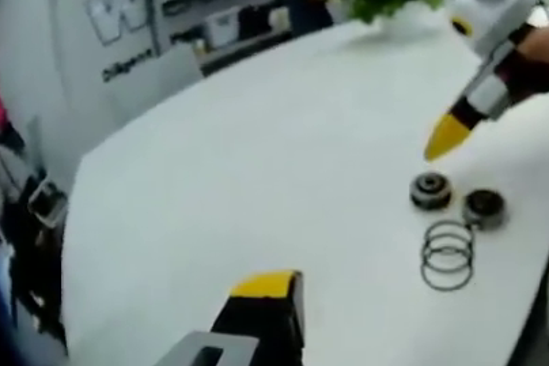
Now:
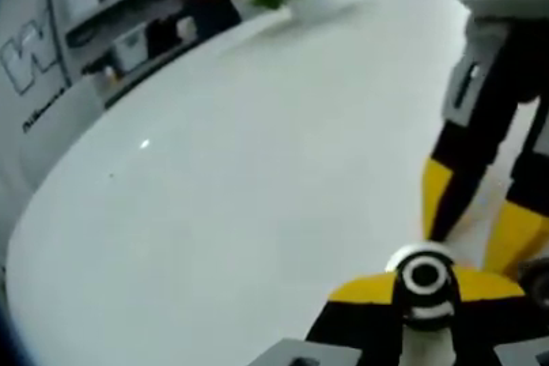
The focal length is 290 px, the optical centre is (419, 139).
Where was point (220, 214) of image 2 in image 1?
[327, 152]
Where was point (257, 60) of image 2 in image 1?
[352, 64]
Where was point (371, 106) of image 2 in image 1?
[429, 110]
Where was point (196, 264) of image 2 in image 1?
[307, 173]
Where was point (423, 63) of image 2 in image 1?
hidden
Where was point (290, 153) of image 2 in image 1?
[374, 128]
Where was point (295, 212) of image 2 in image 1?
[374, 156]
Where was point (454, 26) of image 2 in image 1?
hidden
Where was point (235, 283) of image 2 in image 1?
[332, 182]
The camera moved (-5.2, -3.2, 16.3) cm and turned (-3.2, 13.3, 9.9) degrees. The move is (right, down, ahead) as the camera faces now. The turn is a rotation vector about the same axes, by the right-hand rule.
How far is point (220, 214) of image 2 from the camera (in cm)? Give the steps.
Same point in image 1: (327, 152)
Lens distortion: too large to triangulate
Depth ≈ 18.3 cm
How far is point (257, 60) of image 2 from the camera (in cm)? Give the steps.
Same point in image 1: (352, 64)
Lens distortion: too large to triangulate
Depth ≈ 49.6 cm
